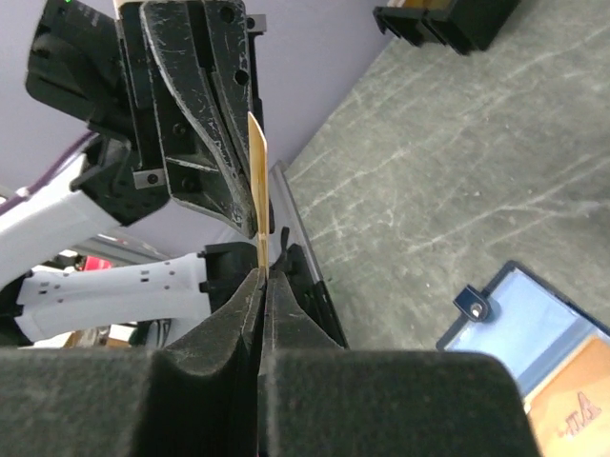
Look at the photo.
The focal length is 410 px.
### Depth reading at the spot at pixel x=533, y=177?
(A) 0.376 metres (B) 0.182 metres
A

### What distance is the spot at pixel x=294, y=95 from the camera at?
(A) 1.150 metres (B) 2.007 metres (C) 3.503 metres (D) 0.659 metres
D

### is the spot at pixel x=411, y=407 behind the spot at pixel x=155, y=260 depth-wise
(A) No (B) Yes
A

### what depth is the spot at pixel x=300, y=160 at
(A) 0.338 metres (B) 0.691 metres
B

### How far away from the viewer does the spot at pixel x=67, y=293 sit?
(A) 1.369 metres (B) 0.758 metres (C) 0.420 metres
C

### Let me know the depth of the spot at pixel x=359, y=43.
(A) 0.631 metres (B) 4.381 metres (C) 2.296 metres (D) 1.203 metres
A

